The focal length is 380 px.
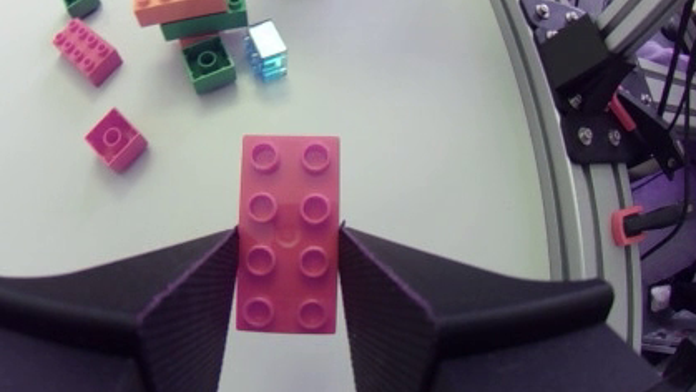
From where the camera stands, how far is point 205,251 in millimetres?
77

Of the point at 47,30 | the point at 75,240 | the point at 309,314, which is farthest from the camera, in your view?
the point at 47,30

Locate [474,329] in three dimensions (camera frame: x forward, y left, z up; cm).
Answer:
(3.9, -1.4, -1.5)

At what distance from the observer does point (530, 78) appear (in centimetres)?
28.8

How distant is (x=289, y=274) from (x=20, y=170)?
252 millimetres

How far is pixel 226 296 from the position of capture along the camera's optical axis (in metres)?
0.094

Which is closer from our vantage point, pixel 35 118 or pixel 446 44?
pixel 35 118

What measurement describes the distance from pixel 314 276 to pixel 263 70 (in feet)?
0.601

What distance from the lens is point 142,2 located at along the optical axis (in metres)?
0.191

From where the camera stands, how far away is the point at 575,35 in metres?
0.231

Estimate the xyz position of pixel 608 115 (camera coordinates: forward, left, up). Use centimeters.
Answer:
(25.9, -22.4, 5.5)

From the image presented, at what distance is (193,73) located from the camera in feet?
0.791

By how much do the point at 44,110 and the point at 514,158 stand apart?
381mm

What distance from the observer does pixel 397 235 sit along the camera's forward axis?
25.2cm

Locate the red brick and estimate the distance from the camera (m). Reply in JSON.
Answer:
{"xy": [289, 200], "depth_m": 0.117}

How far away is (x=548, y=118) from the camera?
0.264m

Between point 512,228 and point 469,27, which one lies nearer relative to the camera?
point 512,228

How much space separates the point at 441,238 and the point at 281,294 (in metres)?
0.167
